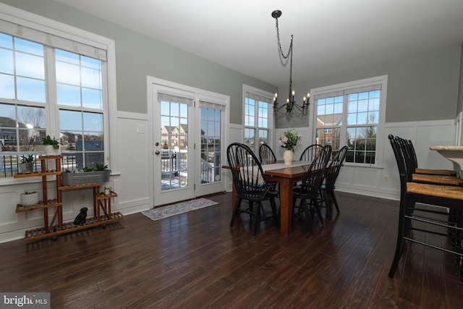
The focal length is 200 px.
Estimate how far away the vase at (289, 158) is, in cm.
327.5
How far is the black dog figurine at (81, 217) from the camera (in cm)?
248.0
